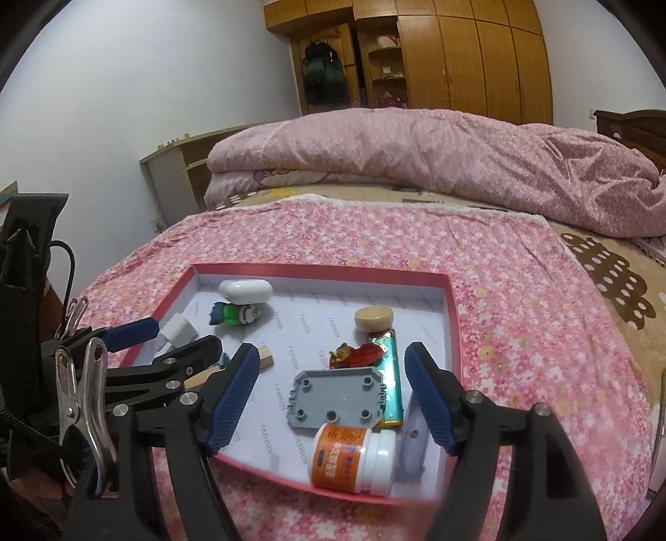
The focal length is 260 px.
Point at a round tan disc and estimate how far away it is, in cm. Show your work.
Position in the image: (371, 318)
Opposite edges: (354, 320), (393, 317)
Apparent span = √((393 - 354)² + (320 - 317)²) = 39 px
Real span ≈ 3.1 cm
Distance from the camera = focal length × real span / apparent span = 260 × 3.1 / 39 = 20.7 cm
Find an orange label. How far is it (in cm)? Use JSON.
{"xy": [336, 459], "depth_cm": 10.6}
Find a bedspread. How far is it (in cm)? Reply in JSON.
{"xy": [540, 335], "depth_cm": 16.8}
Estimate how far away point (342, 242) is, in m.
0.35
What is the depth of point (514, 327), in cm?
17.3
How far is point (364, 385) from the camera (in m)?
0.16
